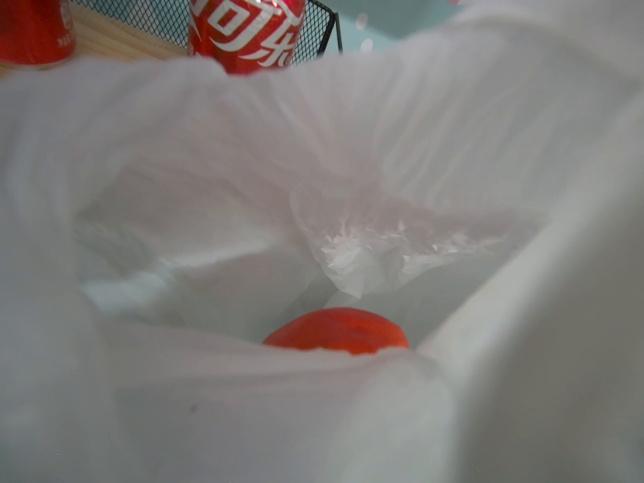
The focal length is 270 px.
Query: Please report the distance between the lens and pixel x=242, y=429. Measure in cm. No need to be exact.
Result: 6
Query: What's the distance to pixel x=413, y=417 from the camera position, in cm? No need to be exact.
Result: 7
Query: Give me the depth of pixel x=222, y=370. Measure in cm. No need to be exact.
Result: 7
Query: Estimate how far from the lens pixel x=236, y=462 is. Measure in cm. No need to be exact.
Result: 7
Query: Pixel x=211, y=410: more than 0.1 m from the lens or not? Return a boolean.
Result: false
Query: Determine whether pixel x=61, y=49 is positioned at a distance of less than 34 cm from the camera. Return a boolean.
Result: true
